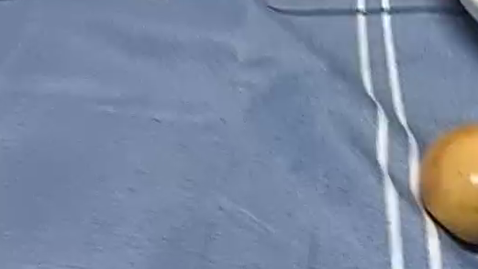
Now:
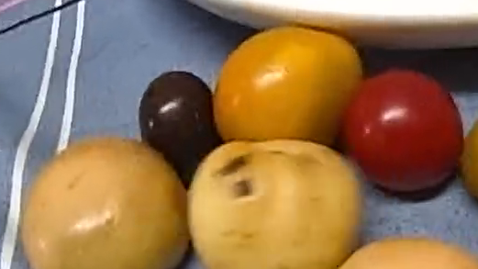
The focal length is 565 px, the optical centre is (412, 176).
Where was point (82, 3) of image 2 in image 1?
[386, 15]
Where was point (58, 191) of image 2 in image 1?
out of view
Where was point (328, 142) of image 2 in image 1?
out of view
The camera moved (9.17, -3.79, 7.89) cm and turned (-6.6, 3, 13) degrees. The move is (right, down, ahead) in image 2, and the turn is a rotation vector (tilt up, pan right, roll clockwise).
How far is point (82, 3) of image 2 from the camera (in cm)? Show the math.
In image 1: (386, 15)
Lens distortion: too large to triangulate
Depth by eye ≈ 20.9 cm
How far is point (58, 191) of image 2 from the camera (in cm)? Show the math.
In image 1: out of view, so can't triangulate
Depth by eye ≈ 11.4 cm
